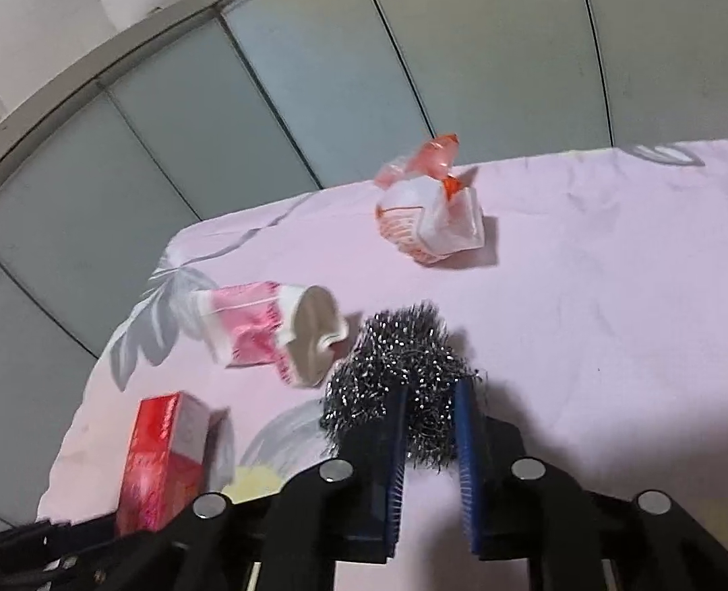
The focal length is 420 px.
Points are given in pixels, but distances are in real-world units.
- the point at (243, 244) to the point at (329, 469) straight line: 27.5 cm
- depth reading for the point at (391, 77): 80.8 cm
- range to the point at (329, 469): 8.0 cm
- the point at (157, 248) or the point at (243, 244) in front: the point at (243, 244)
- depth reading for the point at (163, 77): 71.3 cm
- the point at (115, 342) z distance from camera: 32.9 cm
